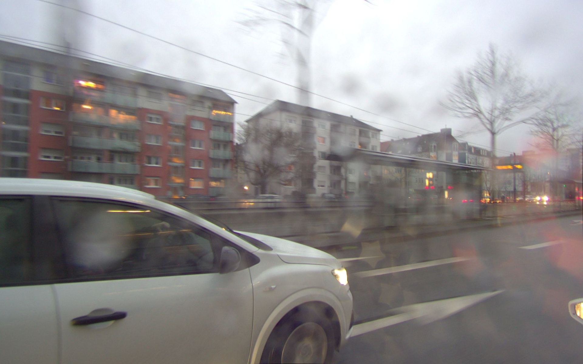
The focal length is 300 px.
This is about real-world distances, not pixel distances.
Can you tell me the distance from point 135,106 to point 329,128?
32939mm

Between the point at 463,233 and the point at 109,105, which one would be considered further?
the point at 109,105

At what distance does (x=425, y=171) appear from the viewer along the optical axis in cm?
1160

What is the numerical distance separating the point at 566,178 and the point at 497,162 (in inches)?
449

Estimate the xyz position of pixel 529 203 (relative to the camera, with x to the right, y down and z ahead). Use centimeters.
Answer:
(1485, 120, 1880)

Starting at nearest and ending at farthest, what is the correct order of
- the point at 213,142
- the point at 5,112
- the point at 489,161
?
the point at 489,161, the point at 5,112, the point at 213,142

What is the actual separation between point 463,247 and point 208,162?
39.0 m

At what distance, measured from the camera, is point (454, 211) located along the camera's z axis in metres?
12.9

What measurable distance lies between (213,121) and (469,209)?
37361 mm

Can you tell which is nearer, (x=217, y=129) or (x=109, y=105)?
(x=109, y=105)

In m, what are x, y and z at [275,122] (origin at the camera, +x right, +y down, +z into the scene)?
(-3.14, -10.13, 50.73)

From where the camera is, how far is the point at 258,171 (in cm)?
4639

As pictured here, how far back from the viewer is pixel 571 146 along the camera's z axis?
33.2 m

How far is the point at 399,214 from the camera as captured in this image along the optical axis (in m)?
10.9

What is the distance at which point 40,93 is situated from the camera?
31606mm

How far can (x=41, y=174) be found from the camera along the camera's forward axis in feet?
104

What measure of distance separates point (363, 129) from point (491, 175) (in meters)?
49.0

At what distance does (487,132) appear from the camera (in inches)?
665

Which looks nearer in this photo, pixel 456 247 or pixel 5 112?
pixel 456 247

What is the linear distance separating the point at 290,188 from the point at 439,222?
133 ft

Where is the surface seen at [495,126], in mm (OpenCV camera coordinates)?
(11329, -3089, 16775)

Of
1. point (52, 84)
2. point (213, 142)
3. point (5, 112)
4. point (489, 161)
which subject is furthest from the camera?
point (213, 142)

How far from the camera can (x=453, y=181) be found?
504 inches
